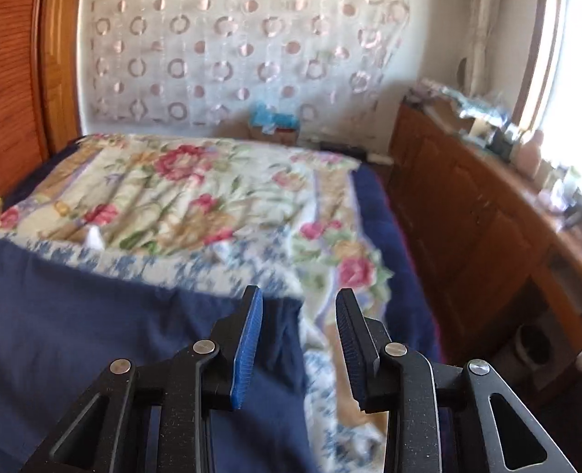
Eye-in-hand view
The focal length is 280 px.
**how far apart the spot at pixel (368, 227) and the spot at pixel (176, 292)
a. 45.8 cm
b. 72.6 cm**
b. 72.6 cm

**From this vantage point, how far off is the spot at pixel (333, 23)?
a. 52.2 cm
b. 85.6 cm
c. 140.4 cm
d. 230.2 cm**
c. 140.4 cm

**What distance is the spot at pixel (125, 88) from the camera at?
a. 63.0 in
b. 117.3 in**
a. 63.0 in

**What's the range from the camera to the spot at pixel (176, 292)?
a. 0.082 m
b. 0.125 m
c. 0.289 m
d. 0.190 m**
c. 0.289 m

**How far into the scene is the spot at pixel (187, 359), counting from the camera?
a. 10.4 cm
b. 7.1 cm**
b. 7.1 cm

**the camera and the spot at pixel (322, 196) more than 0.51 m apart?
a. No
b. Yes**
b. Yes

